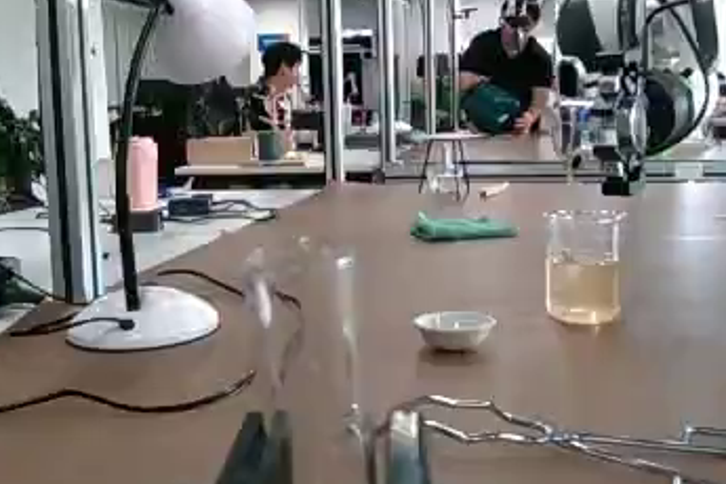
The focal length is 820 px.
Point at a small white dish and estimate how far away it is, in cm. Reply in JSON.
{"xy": [449, 329], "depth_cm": 67.4}
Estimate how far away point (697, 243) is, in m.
1.139
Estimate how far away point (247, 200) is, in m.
1.789
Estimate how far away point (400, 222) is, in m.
1.428
